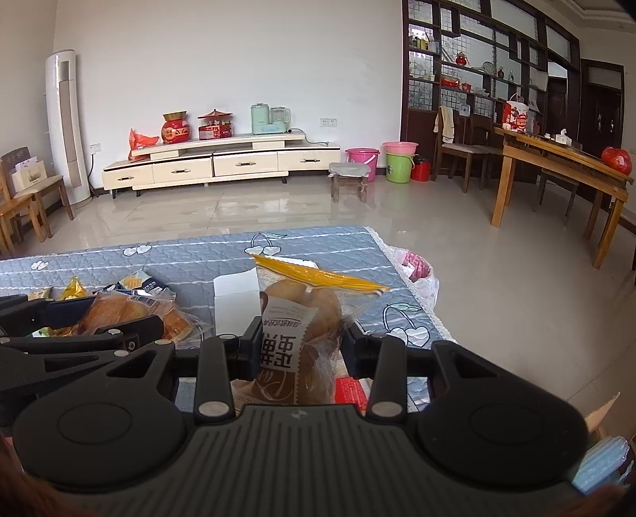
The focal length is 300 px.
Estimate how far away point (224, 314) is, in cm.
39.9
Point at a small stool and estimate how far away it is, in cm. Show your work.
Location: (343, 173)
Edge pixels: (331, 182), (367, 182)
Apparent span = 367 − 331 = 36 px
Real span ≈ 26.4 cm
Depth = focal length × real span / apparent span = 300 × 26.4 / 36 = 220.0 cm
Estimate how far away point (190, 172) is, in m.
2.460
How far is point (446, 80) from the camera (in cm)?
261.6
